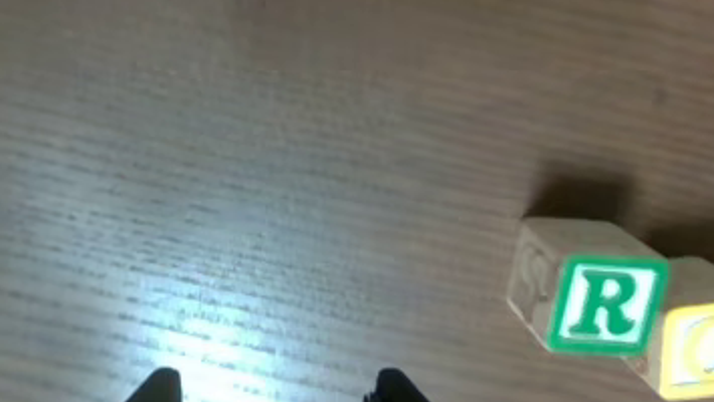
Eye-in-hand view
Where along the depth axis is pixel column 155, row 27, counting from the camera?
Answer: Approx. 17.5 cm.
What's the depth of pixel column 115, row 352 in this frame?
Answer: Approx. 20.5 cm.
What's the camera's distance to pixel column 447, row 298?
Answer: Approx. 21.8 cm.
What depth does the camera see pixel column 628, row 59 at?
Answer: Approx. 20.2 cm.
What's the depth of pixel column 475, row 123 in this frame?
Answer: Approx. 20.0 cm.
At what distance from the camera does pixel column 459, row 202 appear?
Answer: Approx. 20.7 cm.
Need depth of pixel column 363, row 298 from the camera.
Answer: Approx. 21.3 cm.
